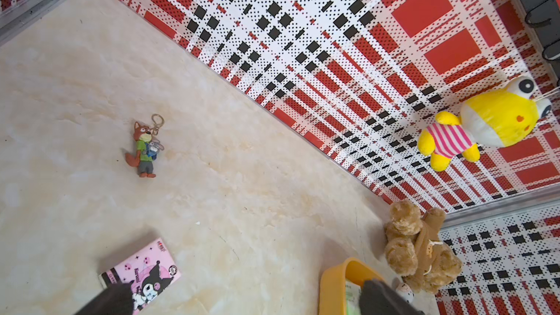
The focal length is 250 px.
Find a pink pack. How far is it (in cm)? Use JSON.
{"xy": [149, 269], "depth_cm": 28.8}
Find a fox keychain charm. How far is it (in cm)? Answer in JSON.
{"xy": [149, 146], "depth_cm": 36.5}
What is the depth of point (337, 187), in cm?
67.5
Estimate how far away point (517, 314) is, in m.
0.655
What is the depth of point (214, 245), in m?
0.381
